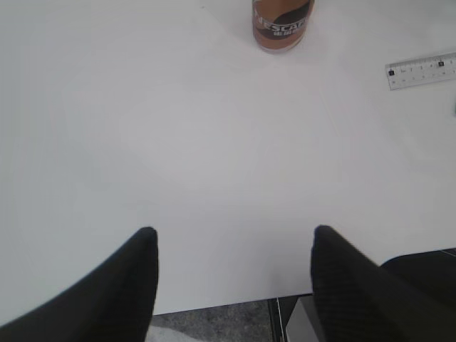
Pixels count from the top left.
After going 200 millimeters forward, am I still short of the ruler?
yes
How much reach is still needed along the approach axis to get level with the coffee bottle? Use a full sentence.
To be level with the coffee bottle, the gripper must still advance 240 millimeters.
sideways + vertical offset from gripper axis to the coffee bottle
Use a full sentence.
Depth aside, aligning with the coffee bottle needs a move of 42 millimeters right and 77 millimeters up.
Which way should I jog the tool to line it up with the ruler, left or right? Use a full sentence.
In this image, the ruler sits on the gripper's right.
